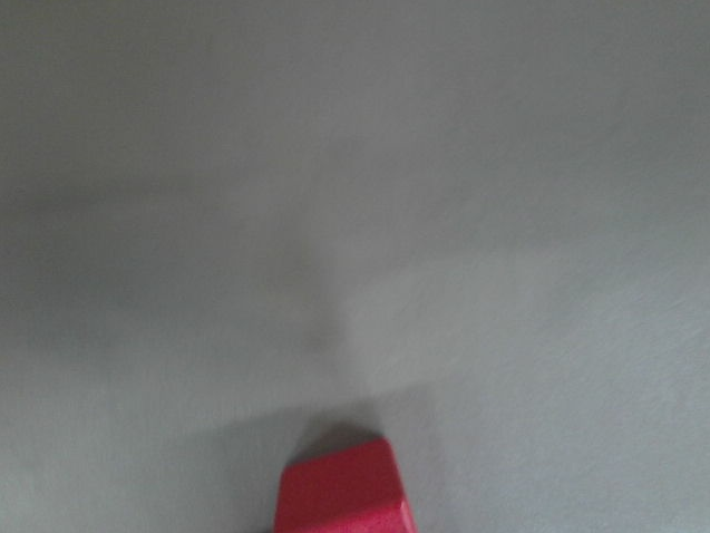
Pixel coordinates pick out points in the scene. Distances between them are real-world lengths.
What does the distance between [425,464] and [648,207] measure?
14.9cm

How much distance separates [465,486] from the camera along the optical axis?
234 mm

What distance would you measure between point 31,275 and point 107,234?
0.035m

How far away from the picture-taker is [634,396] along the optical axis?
9.28 inches

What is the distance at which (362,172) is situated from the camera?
21.5 centimetres

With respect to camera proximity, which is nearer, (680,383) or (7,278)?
(7,278)

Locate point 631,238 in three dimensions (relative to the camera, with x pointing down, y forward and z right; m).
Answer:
(-0.012, 0.227, 0.121)

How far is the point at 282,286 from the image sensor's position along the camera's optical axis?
0.218 metres

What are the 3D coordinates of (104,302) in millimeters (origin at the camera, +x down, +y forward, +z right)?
(15, 213, -103)

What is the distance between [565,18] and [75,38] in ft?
0.643

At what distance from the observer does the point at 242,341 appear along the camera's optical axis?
0.219m

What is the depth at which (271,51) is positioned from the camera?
207 millimetres

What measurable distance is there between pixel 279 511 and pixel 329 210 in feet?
0.386

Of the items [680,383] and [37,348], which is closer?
[37,348]

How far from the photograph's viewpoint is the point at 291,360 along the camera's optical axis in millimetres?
222

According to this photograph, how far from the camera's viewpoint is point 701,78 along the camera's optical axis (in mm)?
220

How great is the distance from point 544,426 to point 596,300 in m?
0.061

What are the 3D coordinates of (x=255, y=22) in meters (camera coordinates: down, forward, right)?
(-0.096, 0.205, -0.039)

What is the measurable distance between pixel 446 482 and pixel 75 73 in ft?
0.759

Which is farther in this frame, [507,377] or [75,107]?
[507,377]

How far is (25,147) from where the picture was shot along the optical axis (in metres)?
0.204
